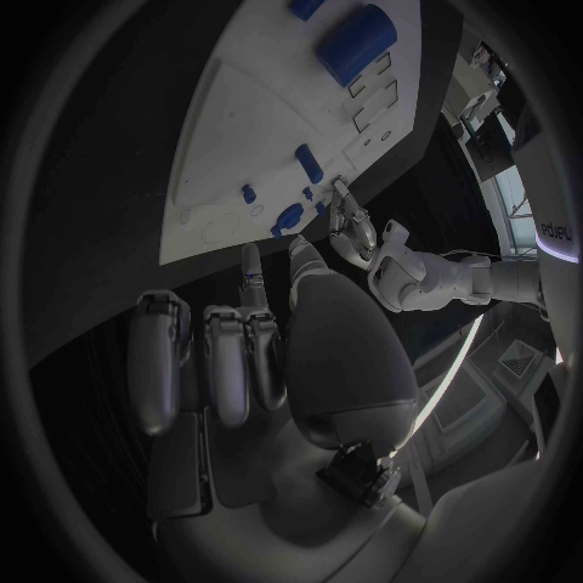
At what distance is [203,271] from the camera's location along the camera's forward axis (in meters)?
0.321

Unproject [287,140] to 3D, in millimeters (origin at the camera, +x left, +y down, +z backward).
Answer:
(1, -122, -138)

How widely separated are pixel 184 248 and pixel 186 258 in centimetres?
4.0

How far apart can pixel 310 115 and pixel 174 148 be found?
0.136 meters

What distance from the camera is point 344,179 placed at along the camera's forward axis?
30.2 cm

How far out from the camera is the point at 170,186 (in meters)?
0.118

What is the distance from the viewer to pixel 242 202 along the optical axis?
0.610ft

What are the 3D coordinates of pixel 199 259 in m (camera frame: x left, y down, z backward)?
(0.163, -0.047, -0.273)

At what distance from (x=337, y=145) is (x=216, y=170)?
7.13 inches

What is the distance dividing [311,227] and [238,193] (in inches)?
15.70

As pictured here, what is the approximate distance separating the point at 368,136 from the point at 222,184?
0.771 feet

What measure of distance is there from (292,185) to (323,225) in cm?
39.5

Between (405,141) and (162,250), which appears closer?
(162,250)

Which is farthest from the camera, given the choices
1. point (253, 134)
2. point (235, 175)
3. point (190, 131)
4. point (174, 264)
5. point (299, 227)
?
point (299, 227)

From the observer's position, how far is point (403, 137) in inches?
10.24

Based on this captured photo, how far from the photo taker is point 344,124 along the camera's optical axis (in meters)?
0.165

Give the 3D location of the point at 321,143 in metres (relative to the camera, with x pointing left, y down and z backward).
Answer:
(-0.041, -0.145, -0.167)

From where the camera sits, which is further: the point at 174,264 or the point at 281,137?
the point at 174,264

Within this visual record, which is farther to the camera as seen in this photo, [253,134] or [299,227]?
[299,227]

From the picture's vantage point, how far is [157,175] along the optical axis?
0.103m

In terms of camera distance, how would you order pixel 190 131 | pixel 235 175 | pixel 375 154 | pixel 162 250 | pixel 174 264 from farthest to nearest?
pixel 375 154, pixel 174 264, pixel 162 250, pixel 235 175, pixel 190 131

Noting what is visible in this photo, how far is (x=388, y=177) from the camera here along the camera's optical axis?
484mm

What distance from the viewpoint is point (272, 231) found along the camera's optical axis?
34.1 cm
